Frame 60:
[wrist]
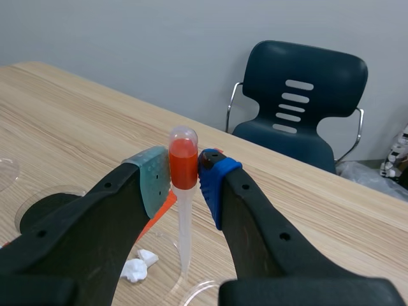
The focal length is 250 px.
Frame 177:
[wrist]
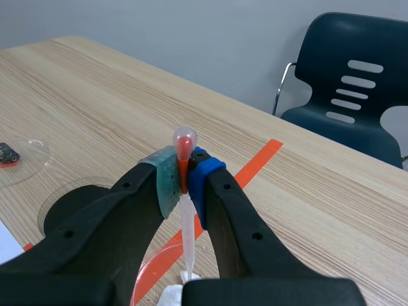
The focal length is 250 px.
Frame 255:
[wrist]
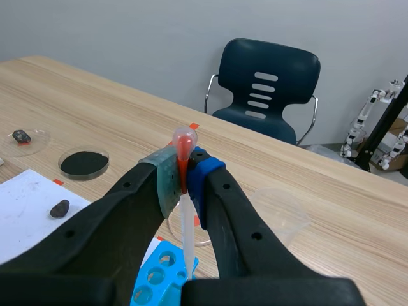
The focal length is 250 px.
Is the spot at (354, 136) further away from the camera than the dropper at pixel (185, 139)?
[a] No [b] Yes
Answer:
[b] Yes
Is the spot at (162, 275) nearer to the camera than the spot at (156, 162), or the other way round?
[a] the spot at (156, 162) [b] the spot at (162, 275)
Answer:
[a] the spot at (156, 162)
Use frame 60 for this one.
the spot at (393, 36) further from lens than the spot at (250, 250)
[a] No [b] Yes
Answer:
[b] Yes
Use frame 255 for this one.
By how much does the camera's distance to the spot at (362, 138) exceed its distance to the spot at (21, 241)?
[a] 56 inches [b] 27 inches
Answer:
[a] 56 inches
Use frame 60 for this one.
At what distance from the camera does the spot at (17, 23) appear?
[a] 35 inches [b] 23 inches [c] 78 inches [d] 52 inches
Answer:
[a] 35 inches
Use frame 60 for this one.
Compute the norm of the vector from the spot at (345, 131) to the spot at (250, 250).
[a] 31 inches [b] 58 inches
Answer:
[b] 58 inches
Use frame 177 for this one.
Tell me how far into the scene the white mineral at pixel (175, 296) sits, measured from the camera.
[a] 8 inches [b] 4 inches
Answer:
[a] 8 inches
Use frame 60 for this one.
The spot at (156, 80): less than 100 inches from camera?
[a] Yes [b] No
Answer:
[a] Yes
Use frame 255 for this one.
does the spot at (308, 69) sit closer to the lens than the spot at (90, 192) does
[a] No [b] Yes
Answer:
[a] No
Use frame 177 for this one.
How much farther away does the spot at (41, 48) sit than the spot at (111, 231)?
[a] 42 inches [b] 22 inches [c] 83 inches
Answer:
[b] 22 inches
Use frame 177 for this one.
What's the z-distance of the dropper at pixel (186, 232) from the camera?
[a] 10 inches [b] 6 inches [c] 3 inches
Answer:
[b] 6 inches
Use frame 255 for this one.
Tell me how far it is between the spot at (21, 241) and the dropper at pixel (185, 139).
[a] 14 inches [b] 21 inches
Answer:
[a] 14 inches
